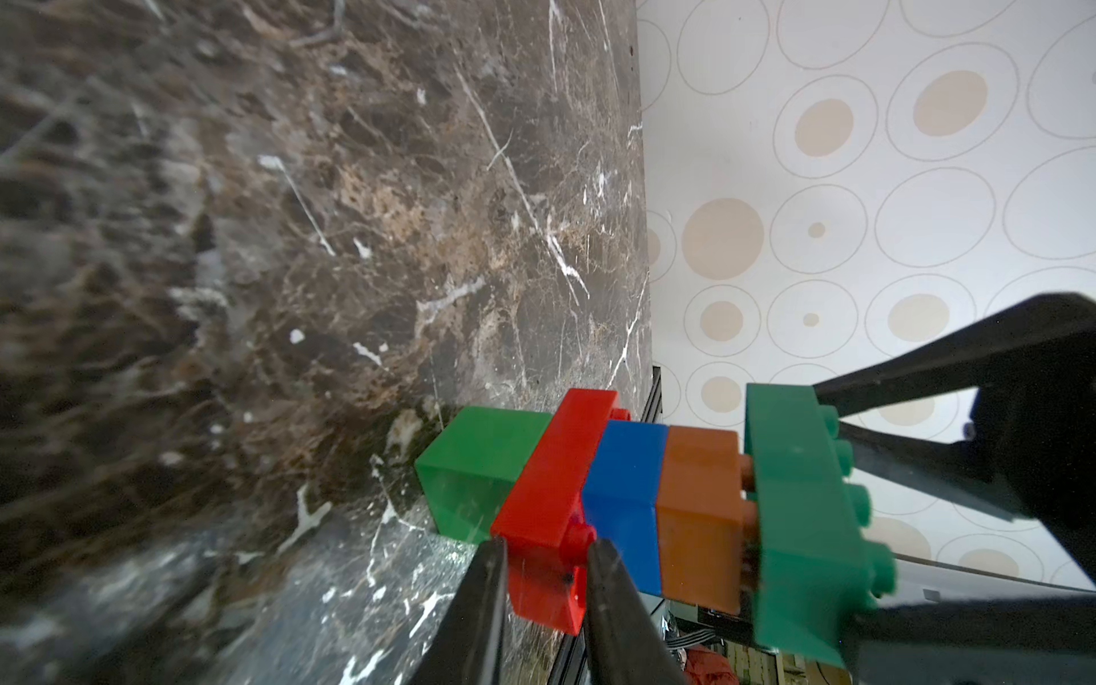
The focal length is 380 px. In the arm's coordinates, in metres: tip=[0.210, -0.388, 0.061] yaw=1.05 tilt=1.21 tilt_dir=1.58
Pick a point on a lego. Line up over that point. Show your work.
Lego: pixel (705, 515)
Where the gripper would land: (543, 559)
Offset right in the picture ~ 0.012 m
Offset up in the picture ~ 0.011 m
Picture right, in the arm's axes = (cos(yaw), sin(yaw)) = (cos(1.05), sin(1.05)) = (0.498, 0.867)
Picture up, in the arm's axes = (-sin(yaw), cos(yaw)) = (-0.867, 0.498)
Move = offset right * picture right + offset up * picture up = 0.012 * (0.498, 0.867) + 0.011 * (-0.867, 0.498) = (-0.004, 0.016) m
Goal = tip + move = (0.210, -0.388) + (-0.004, 0.016) = (0.206, -0.372) m
Distance to move = sqrt((-0.004)**2 + 0.016**2) = 0.016 m
Lined up before moving (within 0.02 m)? 0.016 < 0.02, so yes
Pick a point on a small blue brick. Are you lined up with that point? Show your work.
Small blue brick: pixel (625, 472)
Where the gripper would land: (543, 559)
Offset right in the picture ~ 0.018 m
Offset up in the picture ~ 0.016 m
Picture right, in the arm's axes = (cos(yaw), sin(yaw)) = (cos(1.05), sin(1.05)) = (0.498, 0.867)
Picture up, in the arm's axes = (-sin(yaw), cos(yaw)) = (-0.867, 0.498)
Move = offset right * picture right + offset up * picture up = 0.018 * (0.498, 0.867) + 0.016 * (-0.867, 0.498) = (-0.005, 0.024) m
Goal = tip + move = (0.210, -0.388) + (-0.005, 0.024) = (0.205, -0.364) m
Distance to move = sqrt((-0.005)**2 + 0.024**2) = 0.025 m
Lined up (within 0.02 m)? 0.025 >= 0.02, so no
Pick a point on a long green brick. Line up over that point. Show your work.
Long green brick: pixel (470, 467)
Where the gripper would land: (543, 559)
Offset right in the picture ~ 0.015 m (measured parallel to the ground, though from here the point appears left of the landing spot)
Offset up in the picture ~ 0.014 m
Picture right, in the arm's axes = (cos(yaw), sin(yaw)) = (cos(1.05), sin(1.05)) = (0.498, 0.867)
Picture up, in the arm's axes = (-sin(yaw), cos(yaw)) = (-0.867, 0.498)
Move = offset right * picture right + offset up * picture up = 0.015 * (0.498, 0.867) + 0.014 * (-0.867, 0.498) = (-0.005, 0.020) m
Goal = tip + move = (0.210, -0.388) + (-0.005, 0.020) = (0.205, -0.368) m
Distance to move = sqrt((-0.005)**2 + 0.020**2) = 0.021 m
Lined up before moving (within 0.02 m)? 0.021 >= 0.02, so no
